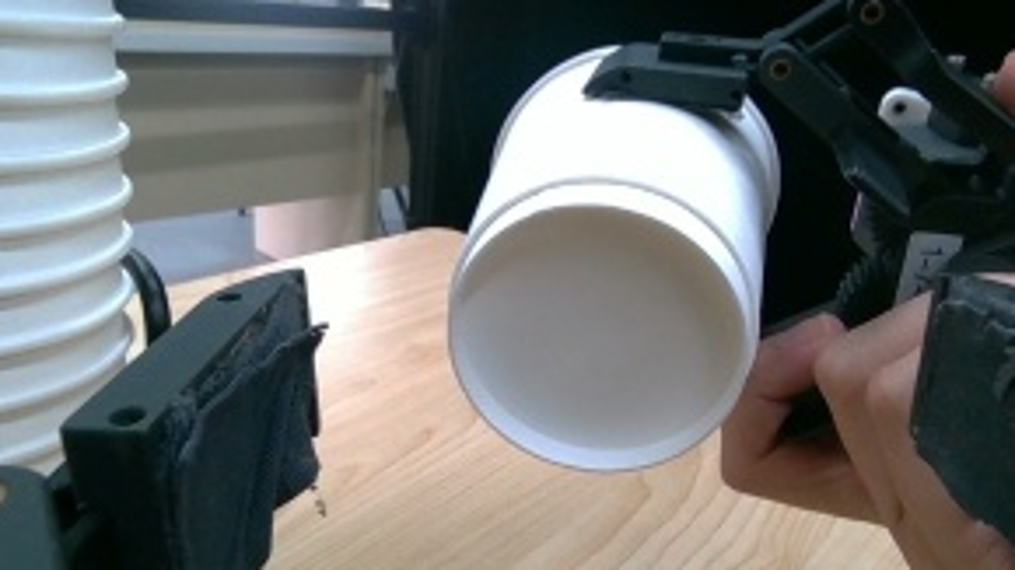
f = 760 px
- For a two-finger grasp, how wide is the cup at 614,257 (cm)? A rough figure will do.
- 6 cm
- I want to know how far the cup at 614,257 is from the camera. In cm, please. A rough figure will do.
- 14 cm
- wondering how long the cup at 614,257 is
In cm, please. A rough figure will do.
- 8 cm
